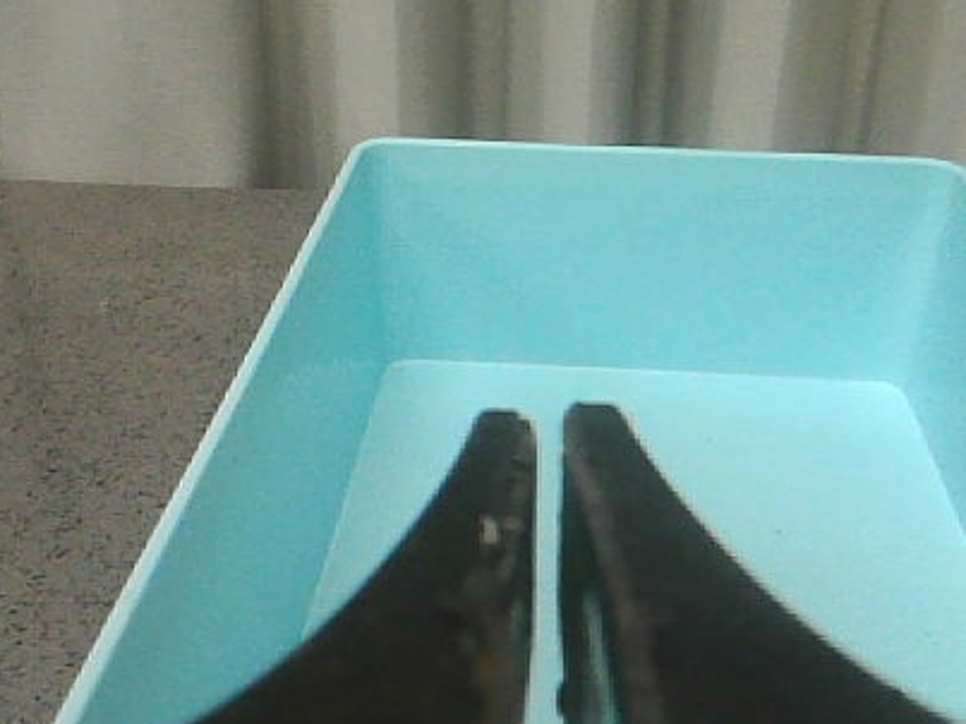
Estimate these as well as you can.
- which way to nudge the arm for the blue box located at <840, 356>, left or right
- Right.
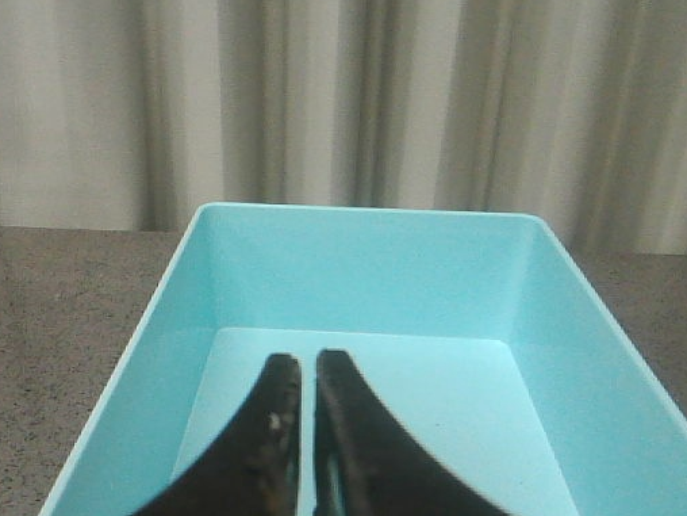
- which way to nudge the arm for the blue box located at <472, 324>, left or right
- Right.
